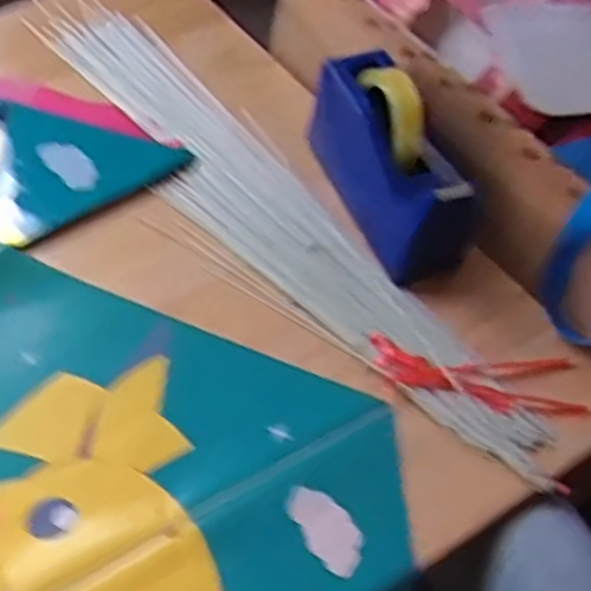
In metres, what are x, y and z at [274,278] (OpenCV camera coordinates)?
(-0.021, -0.014, 0.732)

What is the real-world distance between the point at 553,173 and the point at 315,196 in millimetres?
218

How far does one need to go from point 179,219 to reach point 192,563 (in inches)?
13.50

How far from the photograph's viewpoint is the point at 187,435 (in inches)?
24.53

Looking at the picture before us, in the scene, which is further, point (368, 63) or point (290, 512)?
point (368, 63)

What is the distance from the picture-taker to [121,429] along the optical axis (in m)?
0.613

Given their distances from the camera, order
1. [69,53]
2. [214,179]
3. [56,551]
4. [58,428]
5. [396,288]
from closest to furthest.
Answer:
[56,551]
[58,428]
[396,288]
[214,179]
[69,53]

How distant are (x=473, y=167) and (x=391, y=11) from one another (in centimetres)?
20.3

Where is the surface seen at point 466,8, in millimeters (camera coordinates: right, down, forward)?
(159, -272, 839)

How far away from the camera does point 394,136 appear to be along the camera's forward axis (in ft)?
2.411

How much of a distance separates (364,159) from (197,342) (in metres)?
0.227

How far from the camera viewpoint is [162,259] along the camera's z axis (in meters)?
0.744

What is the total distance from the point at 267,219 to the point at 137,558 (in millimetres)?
359

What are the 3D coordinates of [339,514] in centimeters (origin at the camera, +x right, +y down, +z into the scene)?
(3.3, 16.6, 59.5)

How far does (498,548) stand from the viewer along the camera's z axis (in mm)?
622

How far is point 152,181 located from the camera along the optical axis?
0.795m

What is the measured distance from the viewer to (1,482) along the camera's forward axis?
0.576m

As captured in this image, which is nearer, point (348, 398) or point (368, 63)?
point (348, 398)

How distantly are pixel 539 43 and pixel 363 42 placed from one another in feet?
0.568

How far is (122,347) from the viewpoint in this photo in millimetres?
665

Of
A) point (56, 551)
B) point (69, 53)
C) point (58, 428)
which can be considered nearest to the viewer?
point (56, 551)

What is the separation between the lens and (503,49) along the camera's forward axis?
2.770 feet

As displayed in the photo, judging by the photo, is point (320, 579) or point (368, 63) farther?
point (368, 63)
